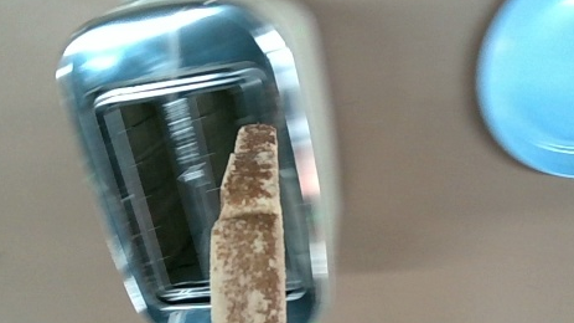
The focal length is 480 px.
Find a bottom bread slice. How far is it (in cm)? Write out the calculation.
Position in the image: (248, 250)
Edge pixels: (211, 307), (284, 307)
Apparent span = 284 - 211 = 73 px
Physical span ≈ 2.0 cm
Depth = focal length · physical span / apparent span = 480 · 2.0 / 73 = 13.2 cm
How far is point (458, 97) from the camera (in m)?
0.449
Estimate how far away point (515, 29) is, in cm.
40.6
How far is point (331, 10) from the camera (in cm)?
43.4
